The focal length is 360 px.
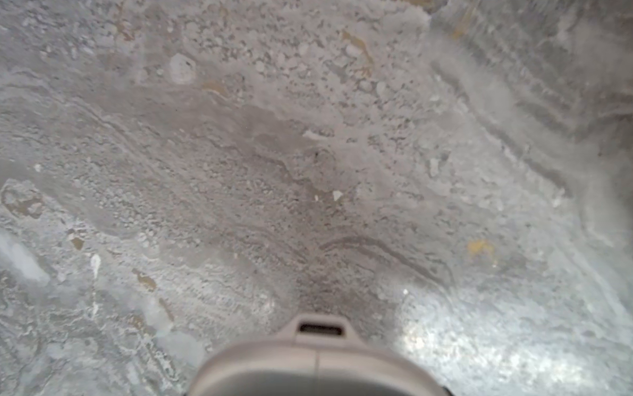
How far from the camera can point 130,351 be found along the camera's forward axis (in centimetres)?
15.6

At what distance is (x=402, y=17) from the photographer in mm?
113

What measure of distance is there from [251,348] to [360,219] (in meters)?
0.071

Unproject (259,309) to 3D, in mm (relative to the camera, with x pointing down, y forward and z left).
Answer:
(41, 141, 23)

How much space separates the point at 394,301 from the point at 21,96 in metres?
0.163

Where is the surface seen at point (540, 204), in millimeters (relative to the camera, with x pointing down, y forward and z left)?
(2, 117, -73)

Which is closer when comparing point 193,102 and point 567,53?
point 567,53

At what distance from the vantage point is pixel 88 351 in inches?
6.32

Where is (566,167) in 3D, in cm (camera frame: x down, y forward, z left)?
(-0.9, 11.3, -7.9)

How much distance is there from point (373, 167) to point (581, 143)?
0.064m

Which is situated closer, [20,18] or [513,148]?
[513,148]

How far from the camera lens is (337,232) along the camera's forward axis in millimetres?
129

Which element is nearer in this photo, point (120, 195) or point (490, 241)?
point (490, 241)

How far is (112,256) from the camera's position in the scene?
14.9cm

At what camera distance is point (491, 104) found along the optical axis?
0.114m

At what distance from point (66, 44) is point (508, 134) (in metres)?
0.160

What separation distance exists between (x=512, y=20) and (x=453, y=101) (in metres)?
0.027

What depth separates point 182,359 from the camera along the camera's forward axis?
0.152 meters

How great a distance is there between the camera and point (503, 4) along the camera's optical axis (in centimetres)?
10.8

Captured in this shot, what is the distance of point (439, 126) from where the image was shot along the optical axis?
0.385ft

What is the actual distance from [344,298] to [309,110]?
65mm
